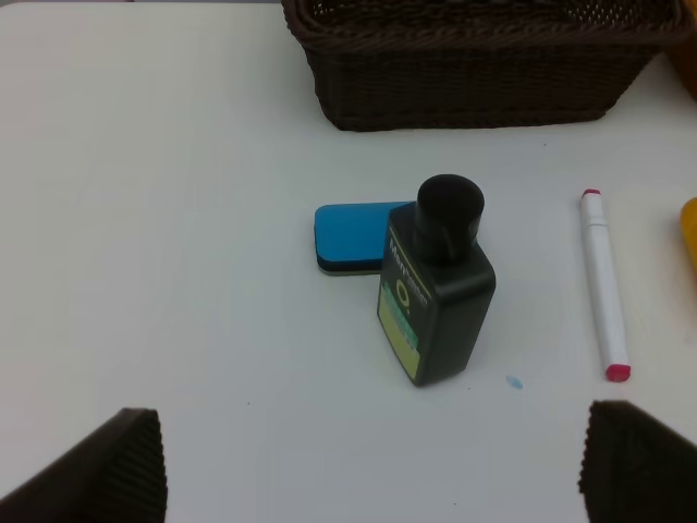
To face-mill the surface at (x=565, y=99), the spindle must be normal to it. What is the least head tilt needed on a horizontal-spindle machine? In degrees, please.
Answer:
About 10 deg.
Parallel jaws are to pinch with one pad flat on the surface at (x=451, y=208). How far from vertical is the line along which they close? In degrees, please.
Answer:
About 2 deg.
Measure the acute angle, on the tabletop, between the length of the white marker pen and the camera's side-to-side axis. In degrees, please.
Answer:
About 85 deg.
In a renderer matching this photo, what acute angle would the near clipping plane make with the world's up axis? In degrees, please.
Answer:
About 54 deg.
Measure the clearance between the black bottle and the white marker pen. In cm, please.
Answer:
About 8.9 centimetres.
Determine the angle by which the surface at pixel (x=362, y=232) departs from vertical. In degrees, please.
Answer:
About 87 deg.
